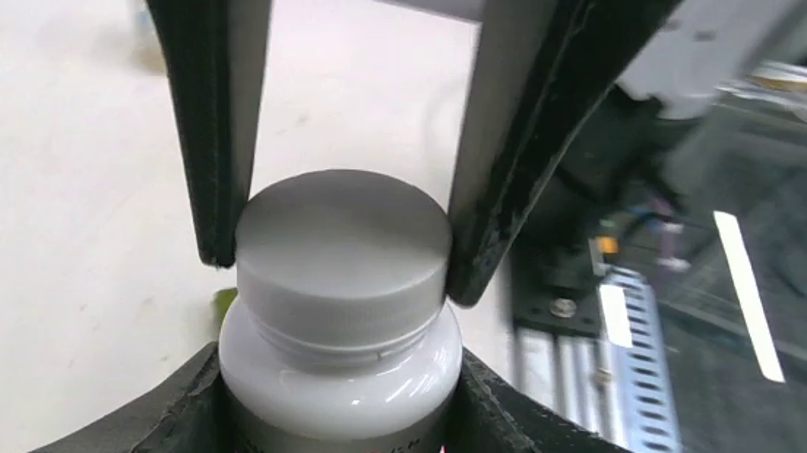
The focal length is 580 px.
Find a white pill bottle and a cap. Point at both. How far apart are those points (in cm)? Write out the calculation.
White pill bottle: at (339, 349), depth ≈ 9.5 cm
Cap: at (339, 250), depth ≈ 9.7 cm
Offset in the image plane ≈ 1.6 cm
Depth offset = 9.7 - 9.5 = 0.2 cm
Straight-line distance = sqrt(offset in the image plane^2 + depth offset^2) = sqrt(1.6^2 + 0.2^2) = 1.6 cm
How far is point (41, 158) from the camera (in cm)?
41.2
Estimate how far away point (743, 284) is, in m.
0.47
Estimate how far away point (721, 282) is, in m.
0.47
